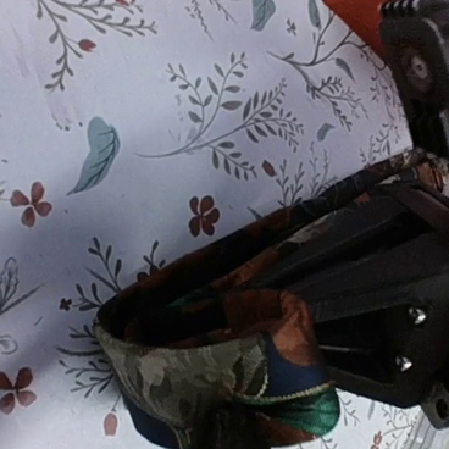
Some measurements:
1. Would moving the gripper 70 mm in its pointing direction leave it still before the fabric at (39, 155)?
A: No
B: Yes
A
2. From the wrist cam's point of view, where is the fabric at (39, 155) relative to the gripper's aim, horizontally and vertically?
A: right 57 mm, then up 54 mm
B: left 57 mm, then down 54 mm
C: left 57 mm, then up 54 mm
D: right 57 mm, then down 54 mm
C
